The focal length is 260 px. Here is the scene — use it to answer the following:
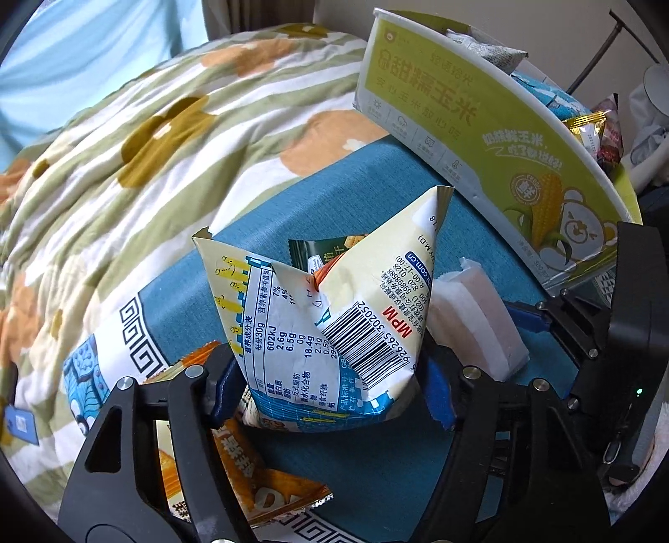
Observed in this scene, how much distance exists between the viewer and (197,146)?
0.428 meters

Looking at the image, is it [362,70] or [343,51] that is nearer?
[362,70]

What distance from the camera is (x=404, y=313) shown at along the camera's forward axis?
0.272 ft

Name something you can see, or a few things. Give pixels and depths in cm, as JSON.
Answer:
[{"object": "orange packet", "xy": [259, 472], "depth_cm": 9.9}, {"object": "floral quilt", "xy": [146, 146], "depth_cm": 43.1}, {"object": "cream snack bag", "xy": [334, 329], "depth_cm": 8.5}]

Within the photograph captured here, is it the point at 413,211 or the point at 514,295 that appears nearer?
the point at 413,211

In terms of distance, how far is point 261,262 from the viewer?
89 millimetres

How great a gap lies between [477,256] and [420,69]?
0.577ft

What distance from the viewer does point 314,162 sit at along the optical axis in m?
0.455

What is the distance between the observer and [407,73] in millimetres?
181

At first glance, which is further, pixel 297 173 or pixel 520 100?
pixel 297 173

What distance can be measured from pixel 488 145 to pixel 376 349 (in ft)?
0.622

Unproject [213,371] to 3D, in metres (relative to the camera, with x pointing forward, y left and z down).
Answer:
(0.075, 0.042, 0.039)

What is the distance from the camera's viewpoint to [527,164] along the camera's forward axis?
151 mm

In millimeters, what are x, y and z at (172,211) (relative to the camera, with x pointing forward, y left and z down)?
(373, 280, -78)

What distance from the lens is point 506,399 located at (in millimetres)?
63

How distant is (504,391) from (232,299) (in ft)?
0.331

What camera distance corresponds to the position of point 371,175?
232mm

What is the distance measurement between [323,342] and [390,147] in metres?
0.233
